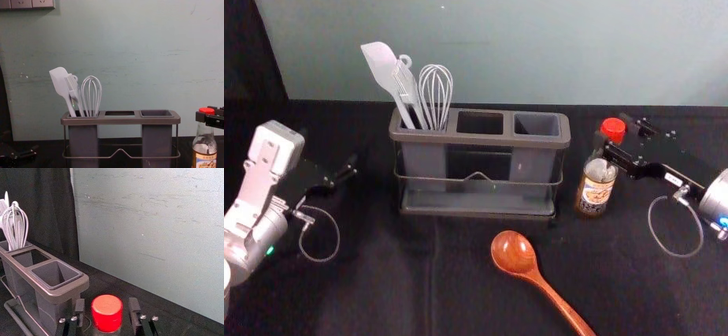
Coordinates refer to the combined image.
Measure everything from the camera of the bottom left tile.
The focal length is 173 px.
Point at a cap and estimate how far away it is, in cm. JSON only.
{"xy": [107, 313], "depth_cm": 14.0}
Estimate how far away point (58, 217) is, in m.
0.98
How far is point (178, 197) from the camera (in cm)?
61.2
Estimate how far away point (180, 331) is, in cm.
33.3
